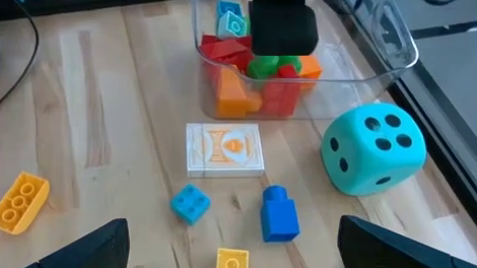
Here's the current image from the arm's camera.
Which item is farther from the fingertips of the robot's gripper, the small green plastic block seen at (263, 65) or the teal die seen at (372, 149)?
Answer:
The small green plastic block.
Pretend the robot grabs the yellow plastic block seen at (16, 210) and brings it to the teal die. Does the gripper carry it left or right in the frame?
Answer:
Right.
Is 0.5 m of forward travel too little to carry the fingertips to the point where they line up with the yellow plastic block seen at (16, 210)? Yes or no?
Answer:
No.
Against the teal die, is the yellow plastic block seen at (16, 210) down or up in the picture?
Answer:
Down.
